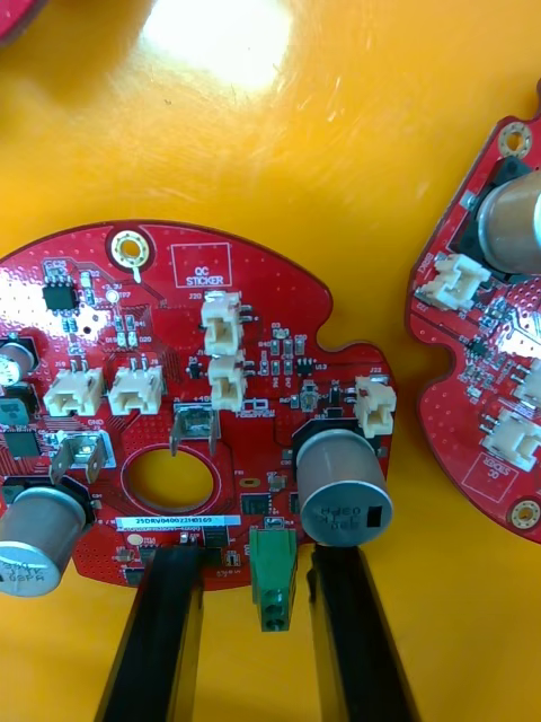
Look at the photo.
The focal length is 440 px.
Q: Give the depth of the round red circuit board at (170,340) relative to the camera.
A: 8cm
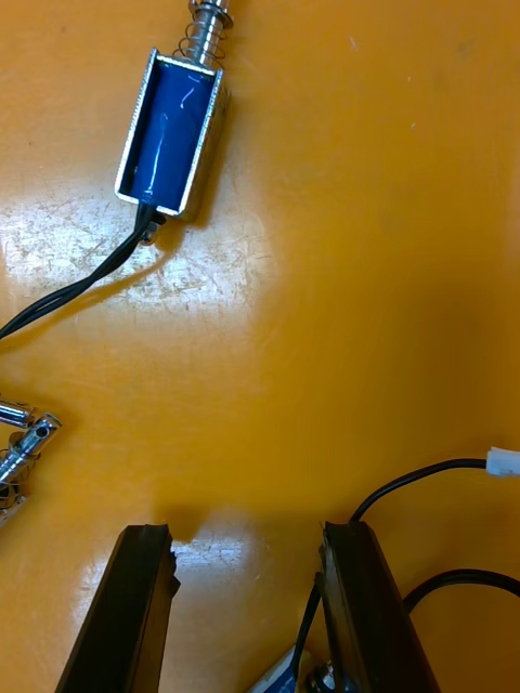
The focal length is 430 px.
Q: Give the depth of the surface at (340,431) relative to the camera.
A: 10cm
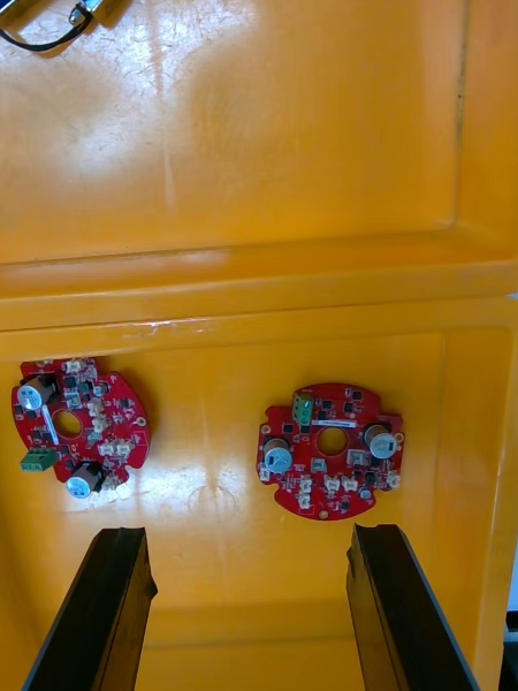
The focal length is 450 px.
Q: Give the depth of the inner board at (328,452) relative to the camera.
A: 29cm
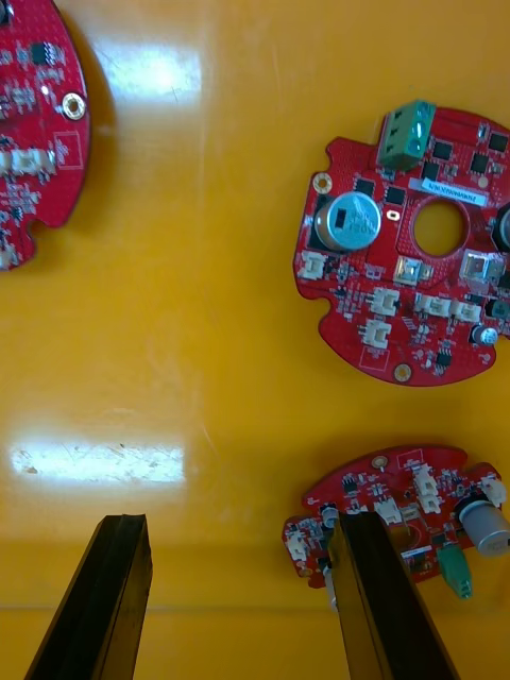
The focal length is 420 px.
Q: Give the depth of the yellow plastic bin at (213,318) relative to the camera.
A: 15cm
